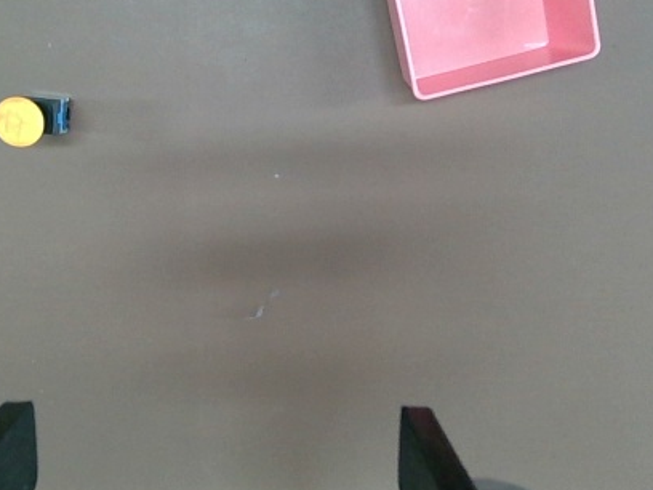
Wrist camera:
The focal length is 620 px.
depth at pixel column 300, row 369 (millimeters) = 620
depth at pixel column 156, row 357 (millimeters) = 604
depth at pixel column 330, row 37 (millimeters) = 526
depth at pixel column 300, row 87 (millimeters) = 536
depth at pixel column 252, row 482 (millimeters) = 655
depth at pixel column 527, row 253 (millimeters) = 603
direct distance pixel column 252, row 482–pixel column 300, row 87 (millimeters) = 406
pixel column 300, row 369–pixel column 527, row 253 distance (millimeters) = 243
